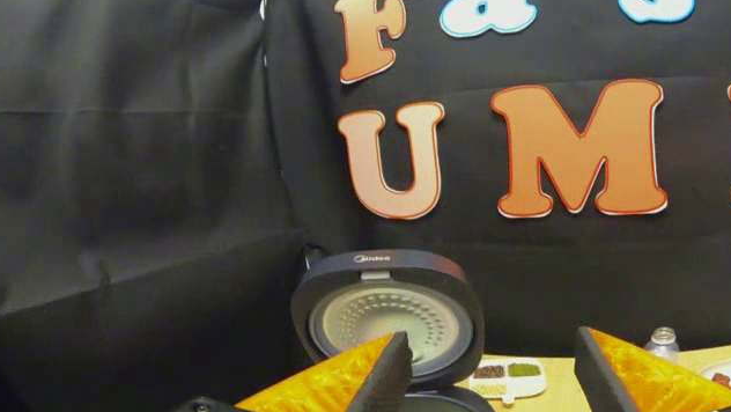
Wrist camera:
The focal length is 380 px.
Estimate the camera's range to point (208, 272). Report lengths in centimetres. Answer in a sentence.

In camera coordinates, point (208, 272) has a depth of 88.1 centimetres.

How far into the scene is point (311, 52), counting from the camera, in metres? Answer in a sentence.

Seen from the camera, point (311, 52) lies at a depth of 1.104 metres.

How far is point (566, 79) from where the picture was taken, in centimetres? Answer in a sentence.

Point (566, 79) has a depth from the camera of 61.4 centimetres.

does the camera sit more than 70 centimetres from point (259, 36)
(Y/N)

Y

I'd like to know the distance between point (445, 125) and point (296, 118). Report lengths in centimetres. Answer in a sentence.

A string stretched from point (445, 125) to point (296, 118) would measure 53.1 centimetres.

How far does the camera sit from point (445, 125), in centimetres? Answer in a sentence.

The estimated depth of point (445, 125) from the camera is 81.8 centimetres.

